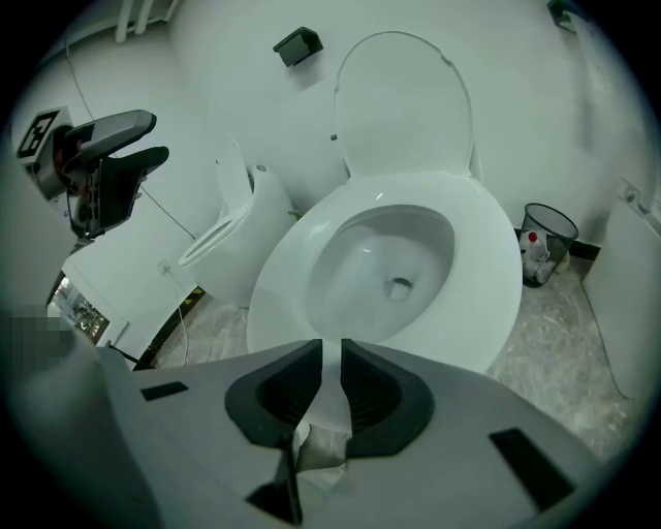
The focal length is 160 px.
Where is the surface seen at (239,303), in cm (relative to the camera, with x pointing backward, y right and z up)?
(-76.0, -49.6, -21.3)

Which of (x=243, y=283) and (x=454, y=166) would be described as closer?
(x=454, y=166)

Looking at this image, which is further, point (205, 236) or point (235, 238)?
point (205, 236)

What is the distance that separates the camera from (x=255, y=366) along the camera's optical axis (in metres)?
0.066

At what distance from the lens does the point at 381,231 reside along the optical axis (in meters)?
0.375

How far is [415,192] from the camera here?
292 millimetres

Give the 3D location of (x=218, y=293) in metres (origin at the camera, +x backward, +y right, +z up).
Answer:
(-0.671, -0.558, -0.150)

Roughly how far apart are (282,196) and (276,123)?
0.459 meters

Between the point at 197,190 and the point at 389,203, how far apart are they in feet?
4.598

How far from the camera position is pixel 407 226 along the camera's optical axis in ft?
1.110

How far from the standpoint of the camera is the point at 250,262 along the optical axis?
649 mm

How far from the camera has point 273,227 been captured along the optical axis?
0.688 meters

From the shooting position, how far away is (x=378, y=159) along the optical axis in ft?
1.178

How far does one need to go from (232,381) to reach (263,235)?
2.240ft

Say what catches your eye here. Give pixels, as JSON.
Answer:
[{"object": "toilet seat", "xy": [485, 280]}]

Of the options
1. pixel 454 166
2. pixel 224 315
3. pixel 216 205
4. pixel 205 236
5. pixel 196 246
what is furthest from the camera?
pixel 216 205

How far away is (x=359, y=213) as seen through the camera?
12.99 inches

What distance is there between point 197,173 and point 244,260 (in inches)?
39.85
